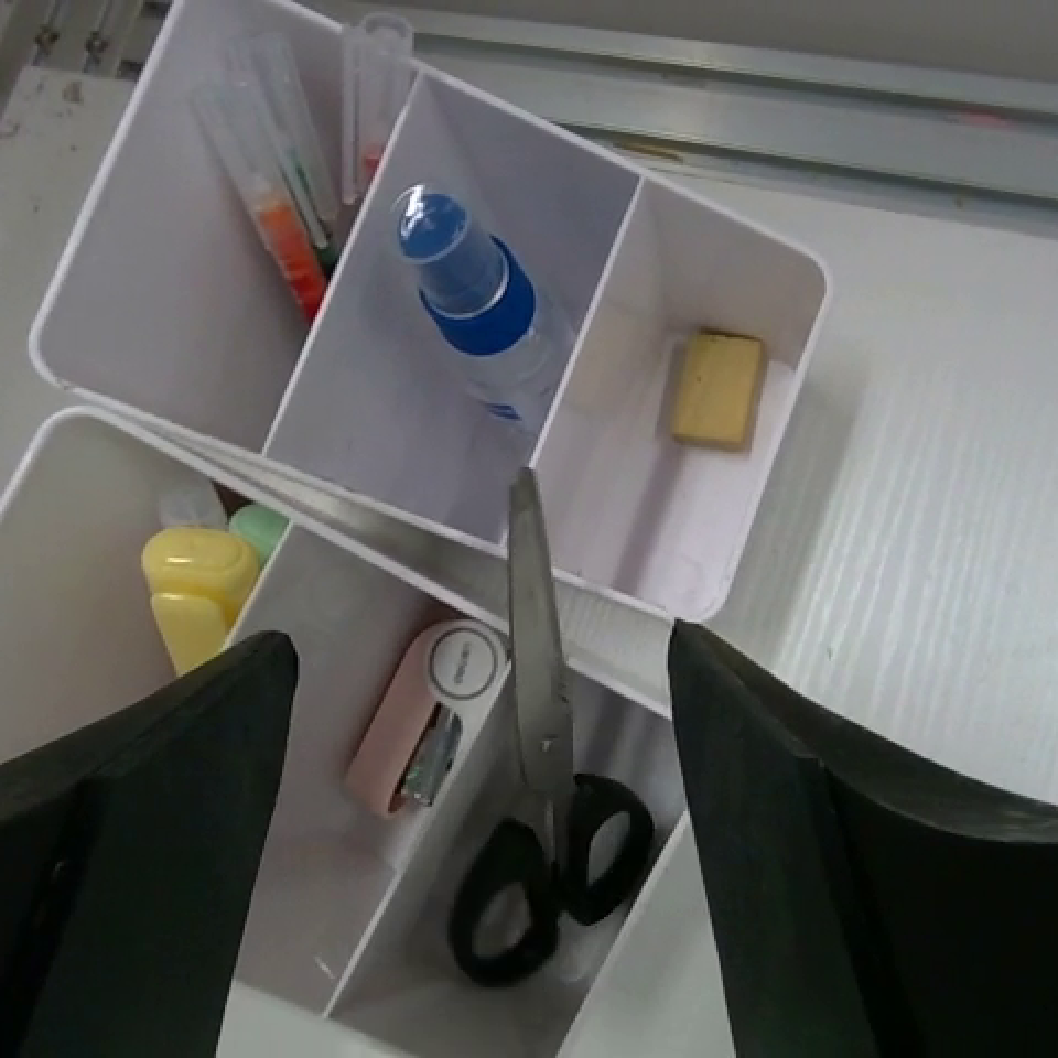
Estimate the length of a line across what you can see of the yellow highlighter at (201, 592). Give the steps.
True span ≈ 2.2 cm
Edge pixels: (152, 609), (256, 574)
Span in the image = sqrt((256 - 152)^2 + (609 - 574)^2) = 110 px
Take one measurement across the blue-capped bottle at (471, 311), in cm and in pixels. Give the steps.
True span ≈ 2.1 cm
Edge pixels: (444, 334), (520, 271)
Span in the image = sqrt((520 - 444)^2 + (334 - 271)^2) = 99 px
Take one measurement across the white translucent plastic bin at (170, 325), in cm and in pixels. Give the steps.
True span ≈ 19.2 cm
Edge pixels: (105, 166), (771, 464)
Span in the image = sqrt((771 - 105)^2 + (464 - 166)^2) = 730 px
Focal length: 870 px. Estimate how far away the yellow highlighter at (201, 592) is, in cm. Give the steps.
Distance from the camera = focal length * true span / span in the image = 870 * 2.2 / 110 = 17.4 cm
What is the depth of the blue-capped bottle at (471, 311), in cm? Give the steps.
Distance from the camera = focal length * true span / span in the image = 870 * 2.1 / 99 = 18.5 cm
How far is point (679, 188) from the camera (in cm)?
19.7
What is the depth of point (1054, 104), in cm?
28.4
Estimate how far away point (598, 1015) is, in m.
0.257
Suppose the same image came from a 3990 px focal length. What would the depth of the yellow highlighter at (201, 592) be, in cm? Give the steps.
Distance from the camera = focal length * true span / span in the image = 3990 * 2.2 / 110 = 79.8 cm
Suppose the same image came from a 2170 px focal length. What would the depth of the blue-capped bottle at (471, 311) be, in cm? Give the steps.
Distance from the camera = focal length * true span / span in the image = 2170 * 2.1 / 99 = 46.0 cm
